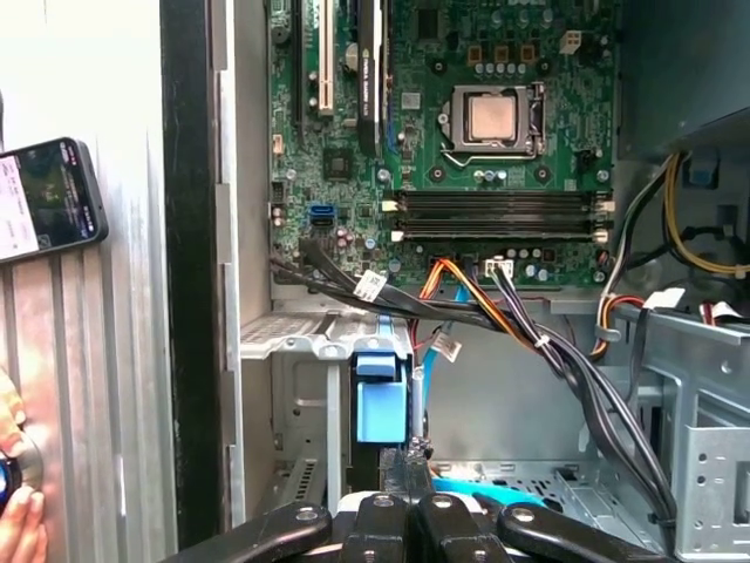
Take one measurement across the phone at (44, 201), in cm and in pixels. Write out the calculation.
Real size: about 7.9 cm
Edge pixels: (31, 145), (55, 250)
Size in pixels = sqrt((55 - 31)^2 + (250 - 145)^2) = 108 px
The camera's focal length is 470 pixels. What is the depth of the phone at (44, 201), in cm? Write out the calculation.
Distance = focal length * real size / size in pixels = 470 * 7.9 / 108 = 34.4 cm
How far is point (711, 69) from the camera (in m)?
0.241
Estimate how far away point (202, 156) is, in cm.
17.8
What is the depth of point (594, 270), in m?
0.336
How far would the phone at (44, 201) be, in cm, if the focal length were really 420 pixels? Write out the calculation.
Distance = focal length * real size / size in pixels = 420 * 7.9 / 108 = 30.7 cm
